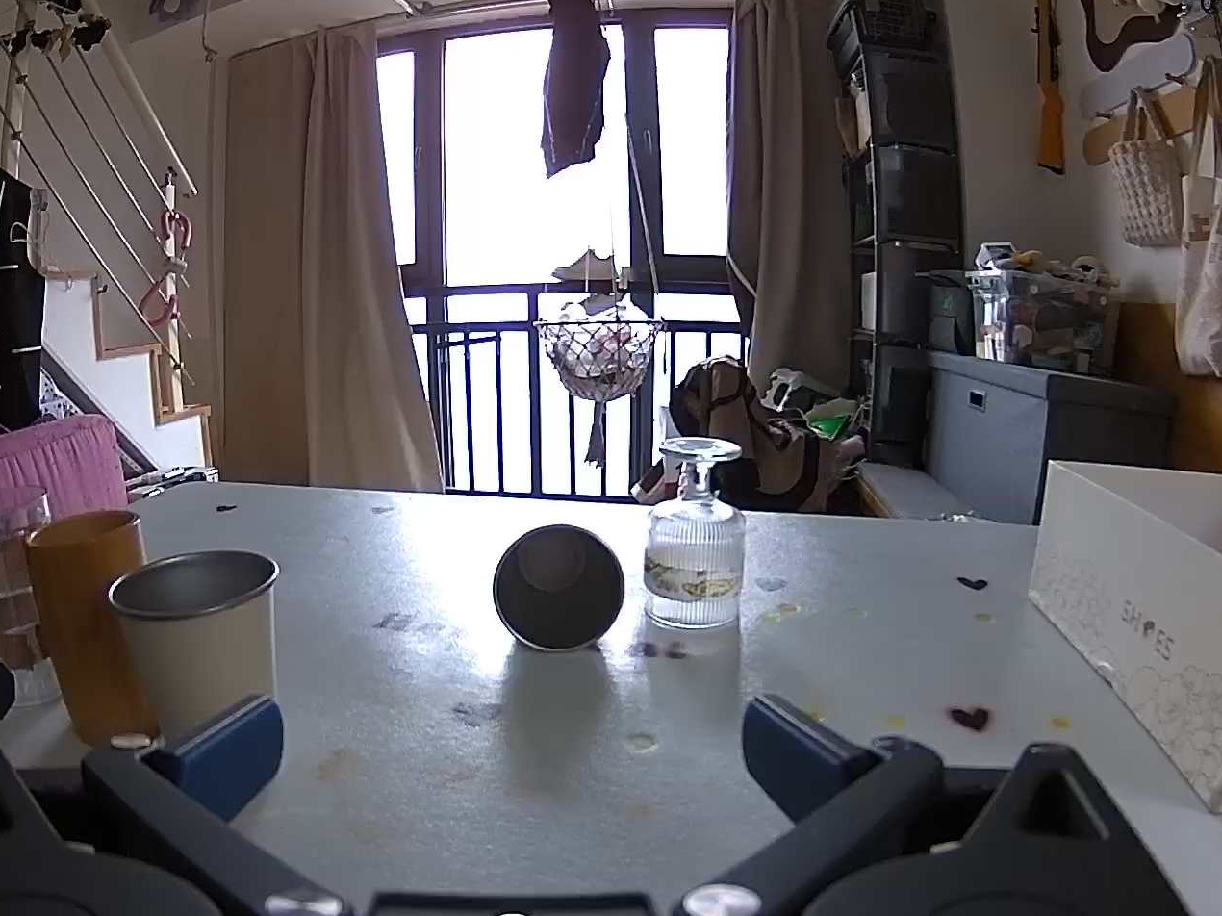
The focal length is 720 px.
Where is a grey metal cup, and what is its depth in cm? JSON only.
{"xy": [557, 586], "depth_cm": 45.7}
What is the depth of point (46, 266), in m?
1.524
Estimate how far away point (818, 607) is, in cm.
50.8
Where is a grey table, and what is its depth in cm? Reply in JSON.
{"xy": [408, 589], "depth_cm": 57.0}
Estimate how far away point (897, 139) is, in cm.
163.8
